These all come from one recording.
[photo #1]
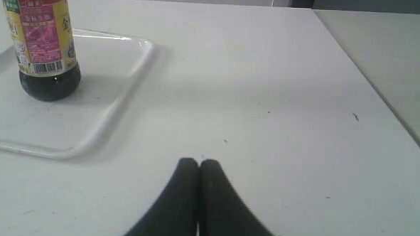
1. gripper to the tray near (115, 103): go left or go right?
left
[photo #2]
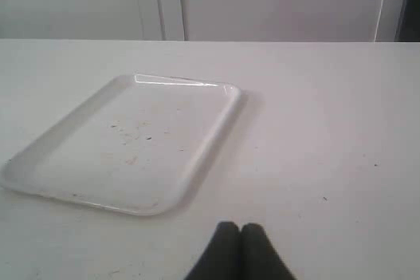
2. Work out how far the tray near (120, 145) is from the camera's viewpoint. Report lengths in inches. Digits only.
17.5
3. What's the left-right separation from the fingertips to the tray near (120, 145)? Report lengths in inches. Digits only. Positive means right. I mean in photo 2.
-5.1
